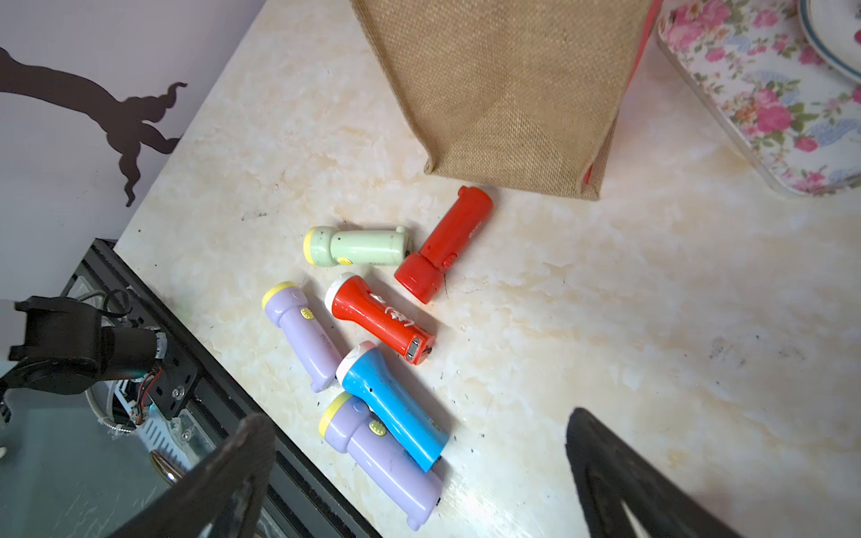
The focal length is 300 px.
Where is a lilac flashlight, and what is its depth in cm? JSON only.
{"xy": [354, 432], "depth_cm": 27.8}
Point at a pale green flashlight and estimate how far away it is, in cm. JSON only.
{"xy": [333, 247], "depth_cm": 34.0}
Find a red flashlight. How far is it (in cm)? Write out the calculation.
Position in the image: (419, 273)
Edges: (409, 290), (485, 193)
Span in pixels = √((485 − 409)² + (290 − 193)²) = 123 px
Physical span ≈ 11.9 cm
Distance = focal length × physical span / span in pixels = 300 × 11.9 / 123 = 29.0 cm
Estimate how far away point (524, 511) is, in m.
0.251
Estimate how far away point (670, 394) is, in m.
0.242
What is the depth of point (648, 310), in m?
0.261
